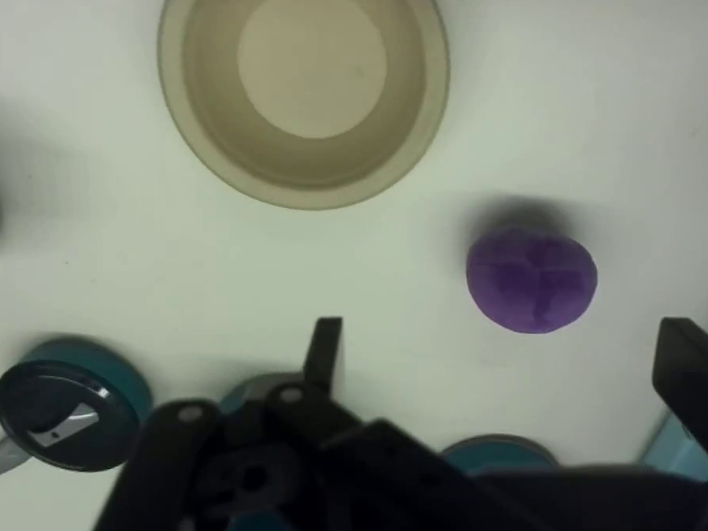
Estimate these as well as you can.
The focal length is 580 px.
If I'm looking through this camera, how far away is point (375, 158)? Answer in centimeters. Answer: Approx. 34.0 centimeters
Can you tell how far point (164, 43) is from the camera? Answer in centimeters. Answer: Approx. 31.1 centimeters
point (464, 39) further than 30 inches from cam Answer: No
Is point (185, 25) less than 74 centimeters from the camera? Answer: Yes
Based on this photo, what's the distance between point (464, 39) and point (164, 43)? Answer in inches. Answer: Approx. 6.5 inches
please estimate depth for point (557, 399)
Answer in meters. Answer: Approx. 0.456 meters
